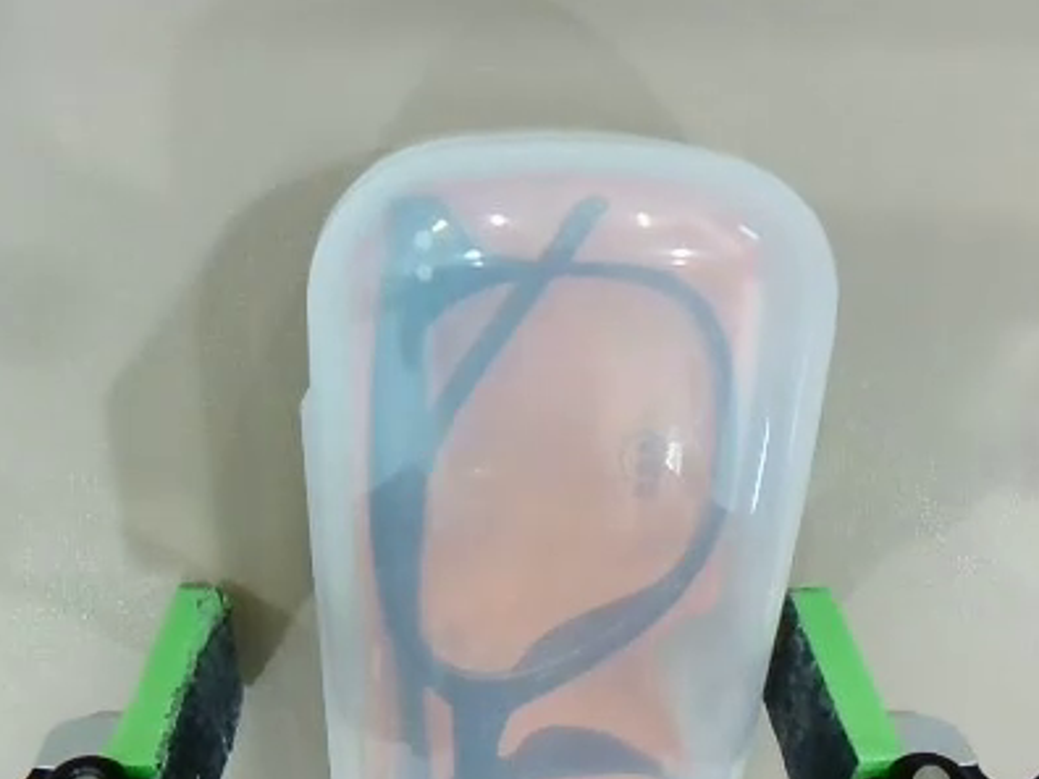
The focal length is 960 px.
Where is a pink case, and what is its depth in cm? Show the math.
Position in the image: (570, 528)
Edges: (310, 535), (793, 545)
Size in pixels = √((793 − 310)² + (545 − 535)²) = 483 px
True size ≈ 6.6 cm
Depth = focal length × true size ÷ size in pixels = 960 × 6.6 ÷ 483 = 13.1 cm
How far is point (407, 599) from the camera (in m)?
0.126
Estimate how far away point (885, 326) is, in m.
0.128
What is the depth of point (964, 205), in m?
0.121
